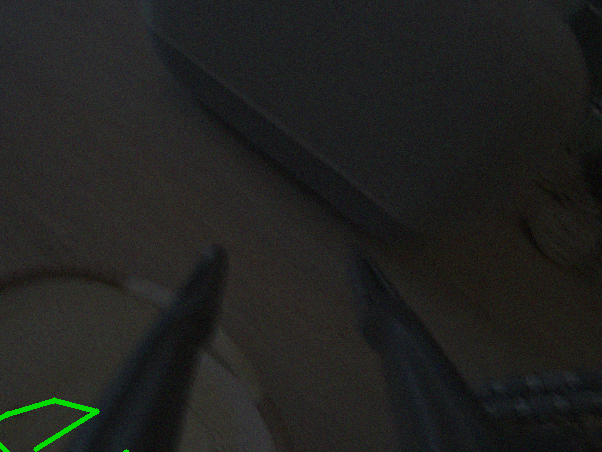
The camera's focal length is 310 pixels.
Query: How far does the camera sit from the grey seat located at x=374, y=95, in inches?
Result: 12.9 inches.
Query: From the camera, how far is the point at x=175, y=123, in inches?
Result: 19.7 inches.
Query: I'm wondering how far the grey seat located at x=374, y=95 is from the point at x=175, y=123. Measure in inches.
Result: 13.2 inches.
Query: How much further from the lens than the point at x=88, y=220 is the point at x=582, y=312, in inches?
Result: 13.2 inches.
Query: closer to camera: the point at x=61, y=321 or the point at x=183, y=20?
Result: The point at x=61, y=321.
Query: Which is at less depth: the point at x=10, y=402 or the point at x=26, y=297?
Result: The point at x=26, y=297.
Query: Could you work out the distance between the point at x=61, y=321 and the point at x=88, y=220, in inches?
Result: 7.2 inches.
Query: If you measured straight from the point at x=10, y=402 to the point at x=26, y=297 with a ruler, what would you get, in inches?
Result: 5.2 inches.
